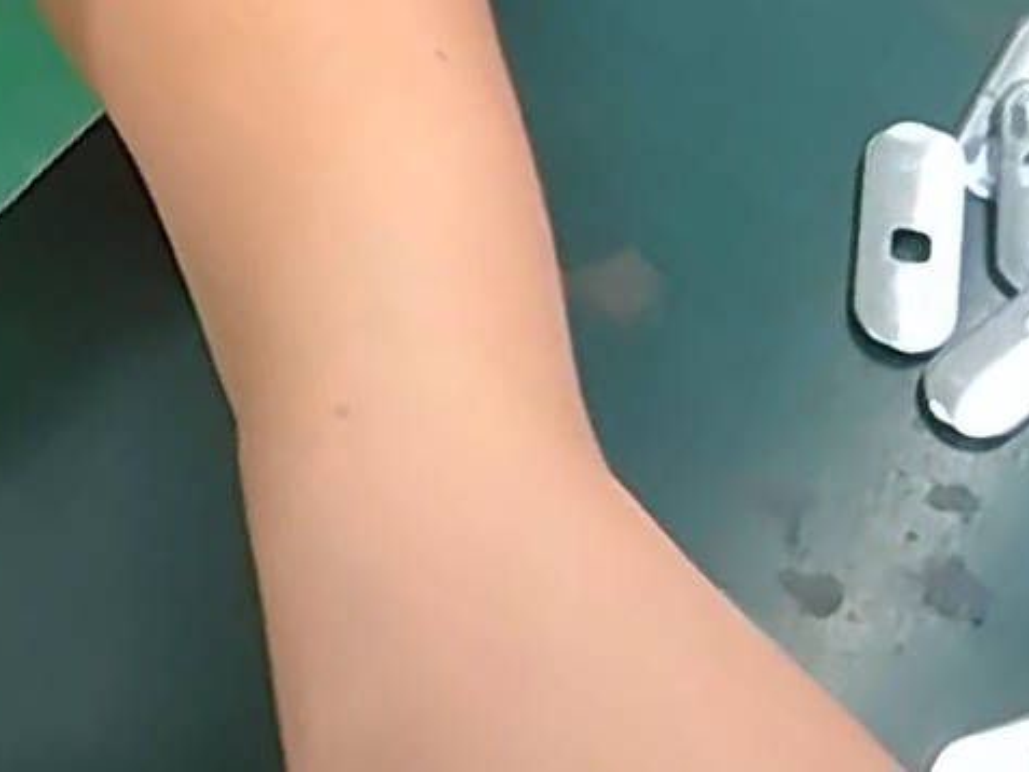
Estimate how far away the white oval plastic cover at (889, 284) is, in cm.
26.2
